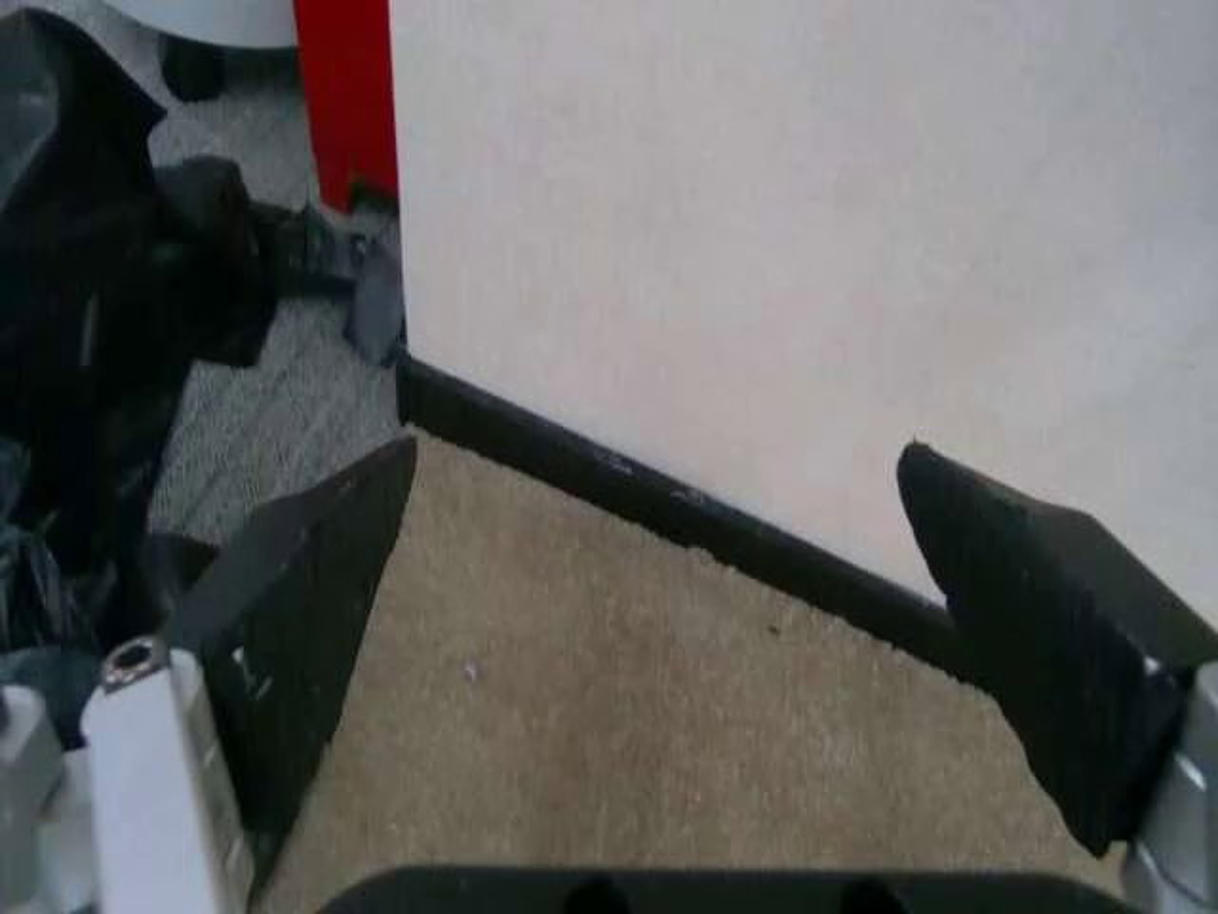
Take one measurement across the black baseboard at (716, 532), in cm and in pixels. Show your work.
True size ~ 47.4 cm
Endpoints: (398, 386), (956, 642)
Size in the image = sqrt((956 - 398)**2 + (642 - 386)**2) = 614 px
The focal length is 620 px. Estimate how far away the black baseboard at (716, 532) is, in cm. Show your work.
Distance from the camera = focal length * true size / size in the image = 620 * 47.4 / 614 = 47.9 cm
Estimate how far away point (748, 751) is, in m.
0.451
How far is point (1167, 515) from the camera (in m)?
0.370
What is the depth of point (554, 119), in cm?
33.9
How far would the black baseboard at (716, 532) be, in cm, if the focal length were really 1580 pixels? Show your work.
Distance from the camera = focal length * true size / size in the image = 1580 * 47.4 / 614 = 122.0 cm
